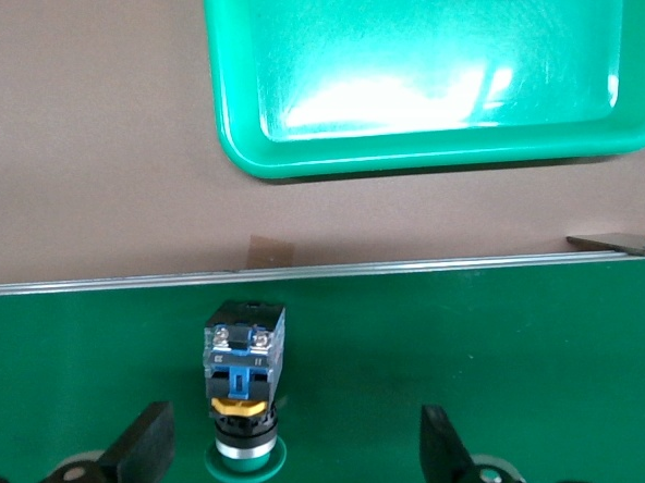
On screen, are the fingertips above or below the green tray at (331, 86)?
below
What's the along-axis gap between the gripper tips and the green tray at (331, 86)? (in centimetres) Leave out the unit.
10.6
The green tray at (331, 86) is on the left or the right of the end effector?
right
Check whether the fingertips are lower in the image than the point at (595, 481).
no
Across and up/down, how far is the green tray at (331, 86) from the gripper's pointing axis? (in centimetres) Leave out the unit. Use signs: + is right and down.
1.4, -15.4
